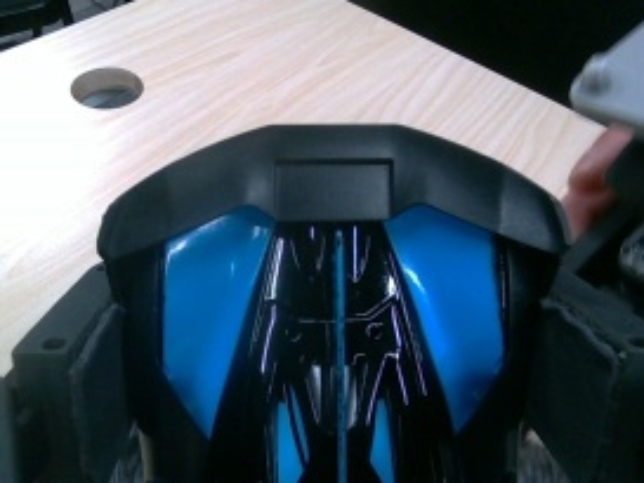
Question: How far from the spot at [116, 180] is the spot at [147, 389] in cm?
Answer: ~25.2cm

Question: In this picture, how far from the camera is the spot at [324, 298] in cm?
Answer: ~7.2cm

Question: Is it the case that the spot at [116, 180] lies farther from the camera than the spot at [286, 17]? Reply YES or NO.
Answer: NO

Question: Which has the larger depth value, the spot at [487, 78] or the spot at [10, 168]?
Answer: the spot at [487, 78]

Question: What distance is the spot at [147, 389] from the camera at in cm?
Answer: ~7.4cm

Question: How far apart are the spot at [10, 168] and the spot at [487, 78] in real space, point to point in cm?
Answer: ~37.0cm

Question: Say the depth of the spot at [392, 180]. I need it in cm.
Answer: ~7.2cm

